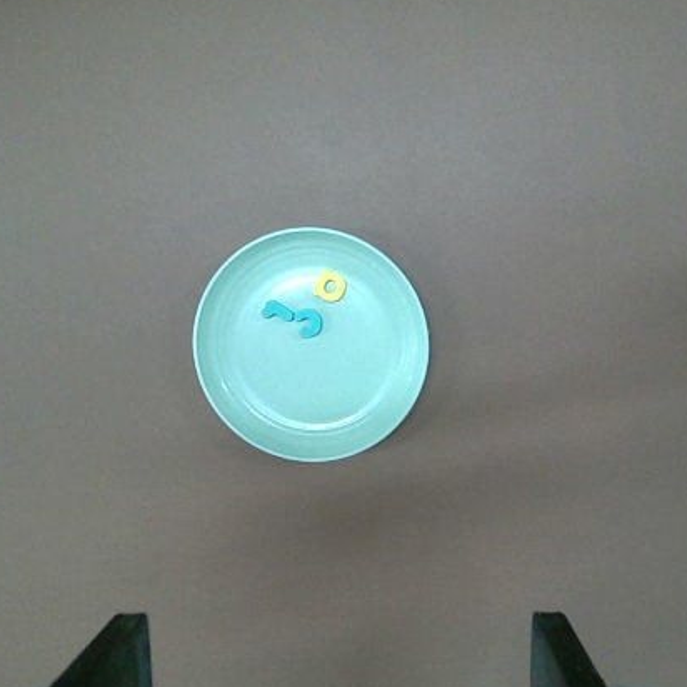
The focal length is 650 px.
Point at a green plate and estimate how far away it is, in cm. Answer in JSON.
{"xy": [245, 392], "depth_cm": 56.6}
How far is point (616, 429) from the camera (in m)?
0.579
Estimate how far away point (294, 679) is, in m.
0.623
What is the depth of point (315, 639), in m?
0.615
